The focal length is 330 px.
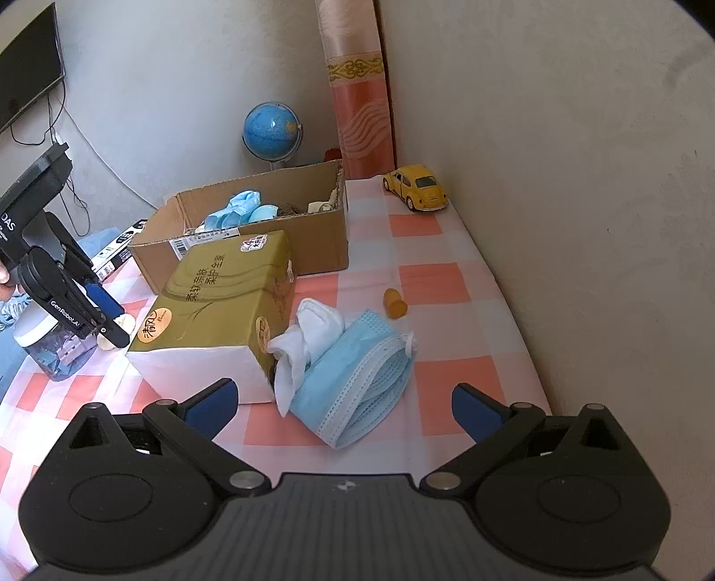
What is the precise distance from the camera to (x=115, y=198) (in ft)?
4.143

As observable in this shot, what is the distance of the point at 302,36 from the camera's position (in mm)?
912

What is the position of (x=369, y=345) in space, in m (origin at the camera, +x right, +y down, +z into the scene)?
(0.014, 0.023, 0.199)

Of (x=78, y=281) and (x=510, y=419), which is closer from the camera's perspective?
(x=510, y=419)

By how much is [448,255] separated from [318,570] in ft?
1.007

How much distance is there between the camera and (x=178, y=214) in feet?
1.296

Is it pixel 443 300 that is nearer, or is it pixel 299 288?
pixel 443 300

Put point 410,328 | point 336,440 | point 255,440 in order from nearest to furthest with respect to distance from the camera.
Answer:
point 336,440
point 255,440
point 410,328

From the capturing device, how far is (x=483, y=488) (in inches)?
2.04

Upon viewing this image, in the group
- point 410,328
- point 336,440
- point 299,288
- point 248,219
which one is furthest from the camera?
point 248,219

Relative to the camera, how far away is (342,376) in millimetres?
190

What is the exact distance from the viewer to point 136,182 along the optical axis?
122.8 centimetres

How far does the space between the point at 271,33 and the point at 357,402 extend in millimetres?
1303

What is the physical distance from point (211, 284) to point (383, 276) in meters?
0.150

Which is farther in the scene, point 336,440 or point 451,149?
point 451,149

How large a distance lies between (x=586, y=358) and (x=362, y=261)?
0.223 meters

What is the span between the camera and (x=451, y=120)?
1.099ft

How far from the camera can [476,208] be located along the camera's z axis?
1.027 feet

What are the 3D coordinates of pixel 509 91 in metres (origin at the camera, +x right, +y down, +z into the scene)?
(0.118, -0.156, 0.184)

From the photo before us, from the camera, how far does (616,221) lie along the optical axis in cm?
11.3

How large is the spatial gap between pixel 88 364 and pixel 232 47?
4.005ft

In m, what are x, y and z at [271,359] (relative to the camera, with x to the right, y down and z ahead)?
(-0.047, 0.033, 0.204)

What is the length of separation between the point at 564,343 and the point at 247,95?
1.310m
